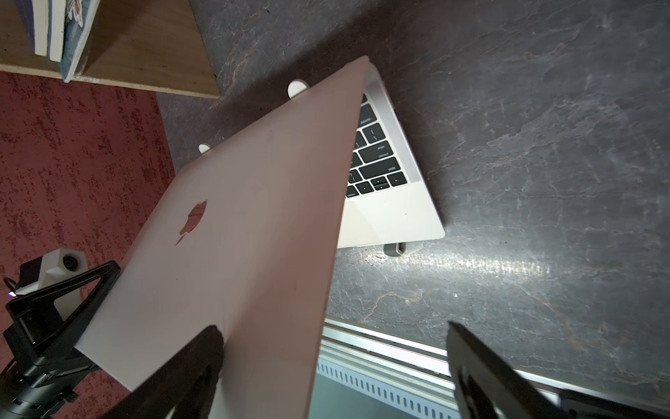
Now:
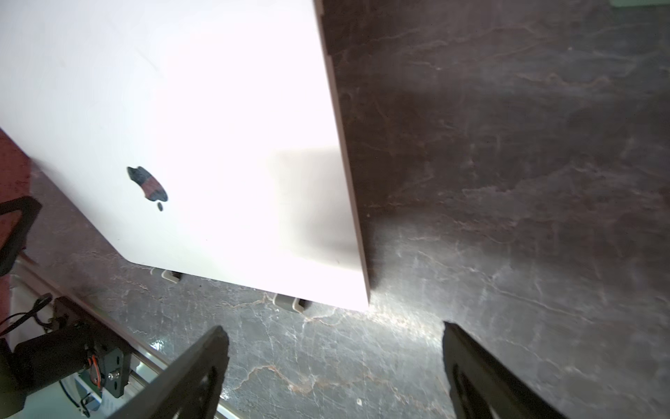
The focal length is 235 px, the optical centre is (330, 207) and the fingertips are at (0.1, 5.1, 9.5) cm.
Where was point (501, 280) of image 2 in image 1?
[527, 190]
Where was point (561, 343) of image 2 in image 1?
[577, 215]
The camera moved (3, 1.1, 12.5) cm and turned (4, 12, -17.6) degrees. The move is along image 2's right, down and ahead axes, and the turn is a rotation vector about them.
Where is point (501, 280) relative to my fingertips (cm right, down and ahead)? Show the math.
Same point in image 1: (527, 190)
Lens distortion: small
Without the rotation = (527, 190) rotated by (-4, -12, 17.6) degrees = (450, 253)
Disparity in x = 450 - 501 = -51 px
Pixels from centre = 450 - 330 = 120 px
Depth = (focal length × move right - pixels from centre × move ahead) / disparity = (235 × 3 - 120 × 12.5) / (-51) = (705 - 1500) / (-51) = -795 / (-51) = 15.6 cm
Right of the camera ≈ 11.3 cm
Down from the camera ≈ 4.6 cm
From the fingertips = (right, down, depth) - fingertips = (11.3, 4.6, 15.6) - (0.1, 5.1, 9.5) = (11.2, -0.5, 6.1) cm
Between the fingers? no
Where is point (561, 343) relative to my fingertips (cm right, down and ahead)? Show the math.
Same point in image 1: (577, 215)
Lens distortion: small
Without the rotation = (577, 215) rotated by (-4, -12, 17.6) degrees = (481, 285)
Disparity in x = 481 - 561 = -80 px
Pixels from centre = 481 - 330 = 151 px
Depth = (focal length × move right - pixels from centre × move ahead) / disparity = (235 × 3 - 151 × 12.5) / (-80) = (705 - 1887.5) / (-80) = -1182.5 / (-80) = 14.8 cm
Right of the camera ≈ 14.6 cm
Down from the camera ≈ 8.1 cm
From the fingertips = (right, down, depth) - fingertips = (14.6, 8.1, 14.8) - (0.1, 5.1, 9.5) = (14.5, 3.0, 5.3) cm
Between the fingers? no
